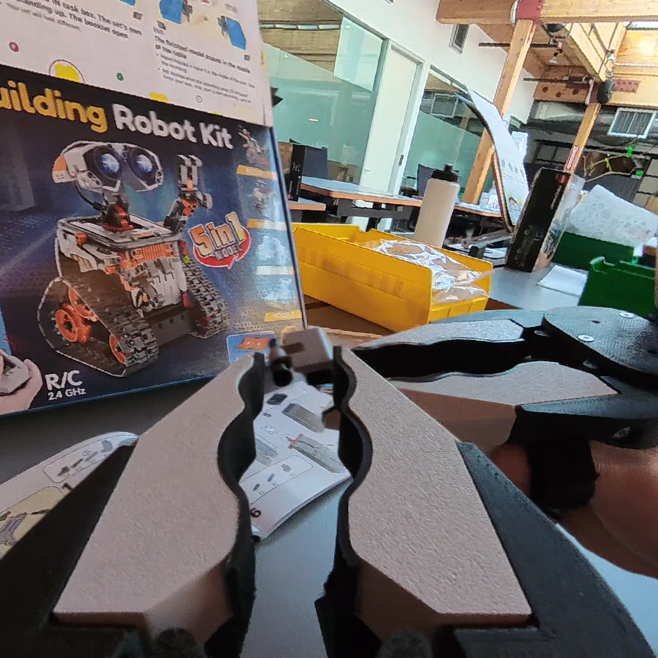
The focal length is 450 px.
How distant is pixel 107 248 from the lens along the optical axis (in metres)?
0.331

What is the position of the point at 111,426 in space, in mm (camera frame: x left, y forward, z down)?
(164, 321, 76)

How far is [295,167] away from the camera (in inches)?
96.85

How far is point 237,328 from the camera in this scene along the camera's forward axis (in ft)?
1.303

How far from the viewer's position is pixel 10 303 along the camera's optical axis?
0.282 meters

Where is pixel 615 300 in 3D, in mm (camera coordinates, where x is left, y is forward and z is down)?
(-496, 843, -35)

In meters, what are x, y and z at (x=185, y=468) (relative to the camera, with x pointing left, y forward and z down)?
(0.028, 0.084, 0.028)

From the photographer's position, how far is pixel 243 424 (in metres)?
0.100

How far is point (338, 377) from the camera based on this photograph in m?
0.125

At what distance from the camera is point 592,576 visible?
66 millimetres

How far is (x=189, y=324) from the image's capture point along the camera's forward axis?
0.365 m

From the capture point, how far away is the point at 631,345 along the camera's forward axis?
19.1 centimetres
